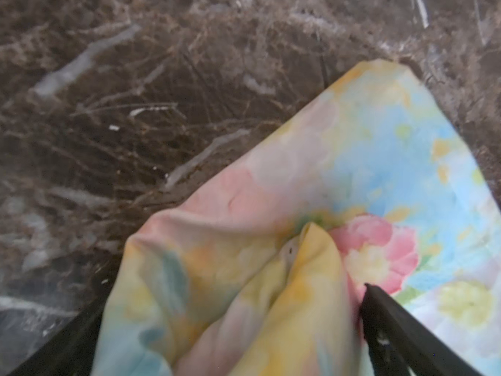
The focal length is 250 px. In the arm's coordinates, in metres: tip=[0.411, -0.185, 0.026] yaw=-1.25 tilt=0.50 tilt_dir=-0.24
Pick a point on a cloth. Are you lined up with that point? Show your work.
Cloth: at (357, 200)
Where the gripper would land: (240, 296)
Error right in the image ≈ 0.053 m
Error up in the image ≈ 0.033 m
Image right, in the arm's axes = (cos(yaw), sin(yaw)) = (cos(-1.25), sin(-1.25)) = (0.315, -0.949)
Image up, in the arm's axes = (-sin(yaw), cos(yaw)) = (0.949, 0.315)
Move = error right · image right + error up · image up = 0.053 · (0.315, -0.949) + 0.033 · (0.949, 0.315) = (0.048, -0.040) m
Goal = tip + move = (0.411, -0.185) + (0.048, -0.040) = (0.459, -0.225) m
Length of the move = √(0.048² + (-0.040)²) = 0.062 m
Lined up (within 0.02 m)? 0.062 ≥ 0.02, so no
